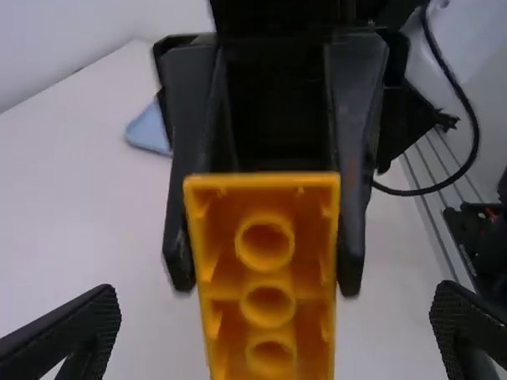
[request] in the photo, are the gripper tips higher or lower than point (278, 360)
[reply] Higher
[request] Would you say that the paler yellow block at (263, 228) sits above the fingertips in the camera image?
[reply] Yes
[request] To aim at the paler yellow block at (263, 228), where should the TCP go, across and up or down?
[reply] Left by 0.3 centimetres, up by 3.1 centimetres
